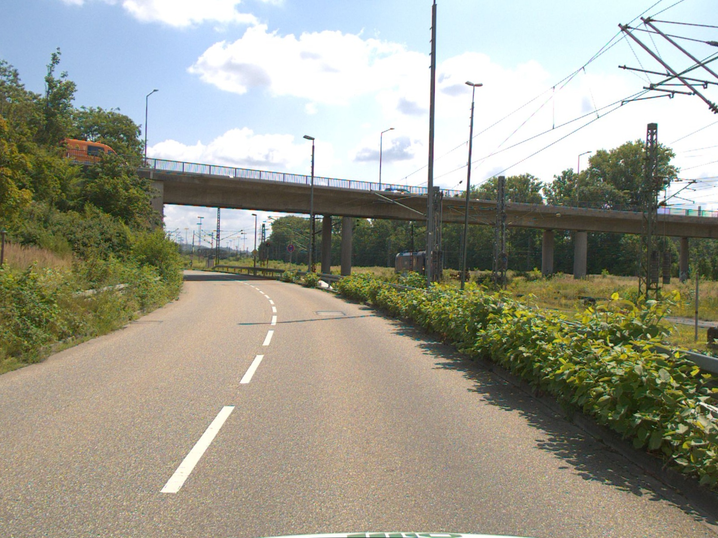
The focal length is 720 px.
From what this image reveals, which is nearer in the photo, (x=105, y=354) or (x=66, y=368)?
(x=66, y=368)

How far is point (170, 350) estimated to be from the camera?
12.8 metres

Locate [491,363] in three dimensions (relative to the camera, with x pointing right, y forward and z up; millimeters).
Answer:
(1997, 10910, -1354)

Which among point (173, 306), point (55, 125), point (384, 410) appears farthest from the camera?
point (55, 125)

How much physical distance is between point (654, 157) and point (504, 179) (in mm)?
21831

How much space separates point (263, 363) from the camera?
11.3 m

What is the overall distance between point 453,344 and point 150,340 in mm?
5914

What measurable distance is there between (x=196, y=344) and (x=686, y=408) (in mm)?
10091

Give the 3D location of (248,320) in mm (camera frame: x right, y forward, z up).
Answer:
(-2953, 19438, -1312)

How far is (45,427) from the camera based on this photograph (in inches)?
265

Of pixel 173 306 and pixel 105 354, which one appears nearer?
pixel 105 354

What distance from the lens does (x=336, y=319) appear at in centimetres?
1962

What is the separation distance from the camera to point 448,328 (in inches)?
522

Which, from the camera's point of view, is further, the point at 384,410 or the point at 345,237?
the point at 345,237

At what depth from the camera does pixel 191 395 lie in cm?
851

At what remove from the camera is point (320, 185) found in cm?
6858

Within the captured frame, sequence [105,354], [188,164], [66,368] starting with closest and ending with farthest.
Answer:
[66,368], [105,354], [188,164]

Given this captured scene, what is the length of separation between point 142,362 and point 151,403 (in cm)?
358

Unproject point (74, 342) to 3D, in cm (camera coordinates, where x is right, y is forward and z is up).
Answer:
(-525, 1342, -130)

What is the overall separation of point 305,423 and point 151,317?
47.5 ft

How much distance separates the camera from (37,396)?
27.1 ft

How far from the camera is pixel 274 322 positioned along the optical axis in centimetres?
1872

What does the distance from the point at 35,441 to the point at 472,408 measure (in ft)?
14.0
